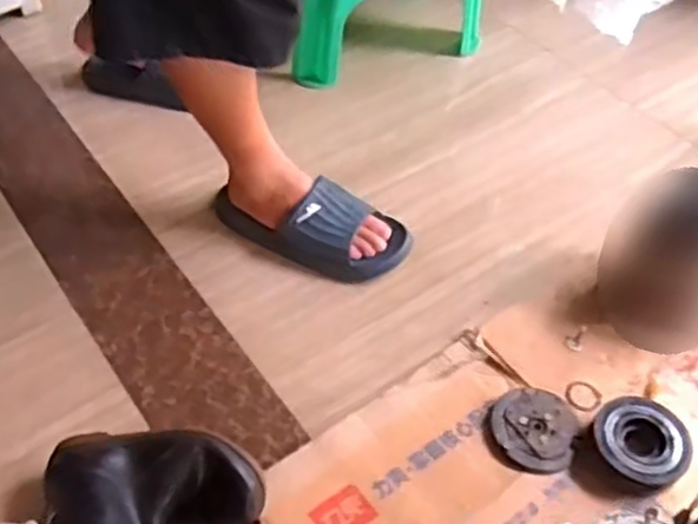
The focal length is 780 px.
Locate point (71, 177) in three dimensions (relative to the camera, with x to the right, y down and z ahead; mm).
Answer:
(-456, -139, 1256)

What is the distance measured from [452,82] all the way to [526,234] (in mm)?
413

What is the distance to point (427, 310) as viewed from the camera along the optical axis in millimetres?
1059

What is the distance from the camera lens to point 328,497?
2.833ft

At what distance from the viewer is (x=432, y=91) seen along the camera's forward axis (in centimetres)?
144.4

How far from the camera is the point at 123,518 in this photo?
0.772 m

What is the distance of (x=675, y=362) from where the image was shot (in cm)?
101.5

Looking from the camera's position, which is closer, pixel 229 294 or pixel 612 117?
pixel 229 294

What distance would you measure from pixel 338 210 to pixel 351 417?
11.71 inches

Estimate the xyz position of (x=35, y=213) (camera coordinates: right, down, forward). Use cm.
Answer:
(-48.8, -7.6, 118.8)

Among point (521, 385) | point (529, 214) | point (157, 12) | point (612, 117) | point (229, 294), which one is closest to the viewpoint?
point (157, 12)

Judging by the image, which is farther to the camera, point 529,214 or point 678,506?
point 529,214

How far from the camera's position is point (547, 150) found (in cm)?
131.3

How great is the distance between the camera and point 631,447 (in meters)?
0.913

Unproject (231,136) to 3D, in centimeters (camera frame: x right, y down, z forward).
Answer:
(-15.9, -17.0, 105.2)

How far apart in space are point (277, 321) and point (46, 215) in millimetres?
428

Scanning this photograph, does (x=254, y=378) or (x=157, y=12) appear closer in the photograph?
(x=157, y=12)

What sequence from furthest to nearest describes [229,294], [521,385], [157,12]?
1. [229,294]
2. [521,385]
3. [157,12]

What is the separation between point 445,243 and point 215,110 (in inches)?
14.99

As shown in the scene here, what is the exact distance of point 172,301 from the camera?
41.71 inches

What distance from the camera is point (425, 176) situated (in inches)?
49.21

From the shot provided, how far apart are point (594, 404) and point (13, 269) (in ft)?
2.591

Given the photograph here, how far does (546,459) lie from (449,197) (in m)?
0.457
